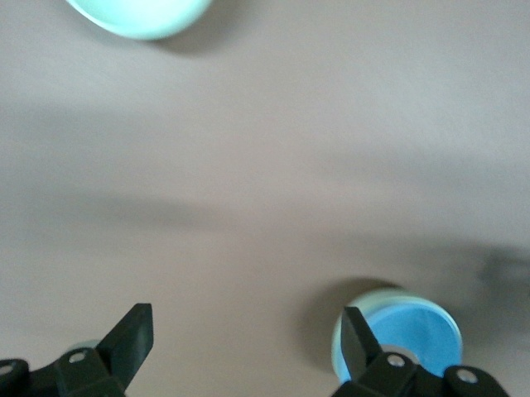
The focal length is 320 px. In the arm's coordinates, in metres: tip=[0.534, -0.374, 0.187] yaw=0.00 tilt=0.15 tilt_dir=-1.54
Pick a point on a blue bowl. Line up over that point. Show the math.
Blue bowl: at (419, 330)
Spot straight below the gripper: (257, 217)
Offset right in the image: about 0.172 m
Offset up in the image: about -0.121 m
Image right, in the arm's axes = (cos(yaw), sin(yaw)) = (cos(0.00), sin(0.00)) = (1.000, 0.000)
Image up, in the arm's axes = (-sin(yaw), cos(yaw)) = (0.000, 1.000)
Move = offset right * image right + offset up * image up = 0.172 * (1.000, 0.000) + (-0.121) * (0.000, 1.000) = (0.172, -0.121) m
Goal = tip + move = (0.534, -0.374) + (0.172, -0.121) = (0.706, -0.495) m
Distance to move = sqrt(0.172^2 + (-0.121)^2) = 0.210 m
Already lined up (within 0.02 m)? 0.210 >= 0.02, so no
